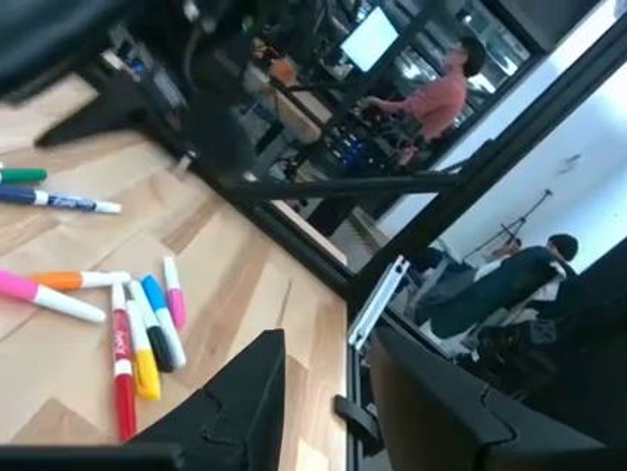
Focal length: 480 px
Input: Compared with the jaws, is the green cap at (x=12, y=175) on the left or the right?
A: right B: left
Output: B
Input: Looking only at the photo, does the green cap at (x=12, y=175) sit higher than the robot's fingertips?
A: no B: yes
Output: B
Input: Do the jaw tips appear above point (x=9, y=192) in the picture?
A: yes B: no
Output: B
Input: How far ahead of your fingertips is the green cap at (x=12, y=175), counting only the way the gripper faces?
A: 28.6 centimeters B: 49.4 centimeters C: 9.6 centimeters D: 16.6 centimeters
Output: A
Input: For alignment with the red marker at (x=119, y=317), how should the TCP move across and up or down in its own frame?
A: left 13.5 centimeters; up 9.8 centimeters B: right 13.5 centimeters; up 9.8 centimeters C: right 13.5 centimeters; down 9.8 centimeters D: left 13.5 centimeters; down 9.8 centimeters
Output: D
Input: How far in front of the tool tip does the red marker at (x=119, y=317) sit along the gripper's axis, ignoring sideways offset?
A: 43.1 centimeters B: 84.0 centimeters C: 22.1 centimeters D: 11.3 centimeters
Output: C
